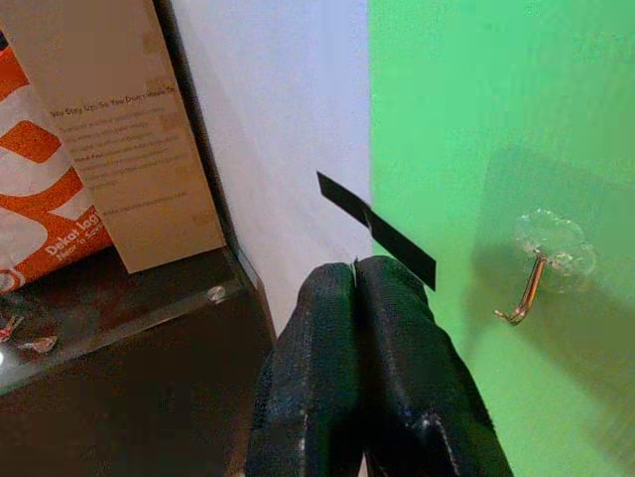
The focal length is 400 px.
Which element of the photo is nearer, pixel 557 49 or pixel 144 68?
pixel 557 49

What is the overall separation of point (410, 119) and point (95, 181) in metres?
0.528

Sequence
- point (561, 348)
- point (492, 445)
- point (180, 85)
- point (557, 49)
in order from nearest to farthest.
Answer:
point (492, 445) < point (557, 49) < point (561, 348) < point (180, 85)

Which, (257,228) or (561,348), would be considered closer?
(561,348)

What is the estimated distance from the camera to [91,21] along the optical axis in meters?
0.467

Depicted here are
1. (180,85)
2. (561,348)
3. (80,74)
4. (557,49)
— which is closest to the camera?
(557,49)

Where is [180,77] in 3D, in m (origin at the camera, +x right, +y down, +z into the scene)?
(-0.193, -0.231, 0.571)

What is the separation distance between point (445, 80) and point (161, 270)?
60.4 cm

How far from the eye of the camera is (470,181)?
0.444 ft

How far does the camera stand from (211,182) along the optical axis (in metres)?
0.670

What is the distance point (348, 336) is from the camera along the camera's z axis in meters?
0.067

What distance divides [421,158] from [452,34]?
0.047 m

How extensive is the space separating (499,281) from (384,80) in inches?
3.59

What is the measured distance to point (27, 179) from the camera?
1.922 ft

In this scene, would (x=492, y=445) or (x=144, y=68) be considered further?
(x=144, y=68)

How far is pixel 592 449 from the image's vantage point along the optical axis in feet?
0.417

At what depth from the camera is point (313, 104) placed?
9.25 inches

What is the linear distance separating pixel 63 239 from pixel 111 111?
0.832ft

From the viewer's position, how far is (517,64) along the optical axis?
4.16 inches

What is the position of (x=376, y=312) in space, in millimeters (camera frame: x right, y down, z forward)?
(11, 14, 72)

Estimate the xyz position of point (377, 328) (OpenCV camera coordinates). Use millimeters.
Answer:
(11, 16, 69)

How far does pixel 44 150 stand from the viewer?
581mm

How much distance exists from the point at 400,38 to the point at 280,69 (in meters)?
0.133
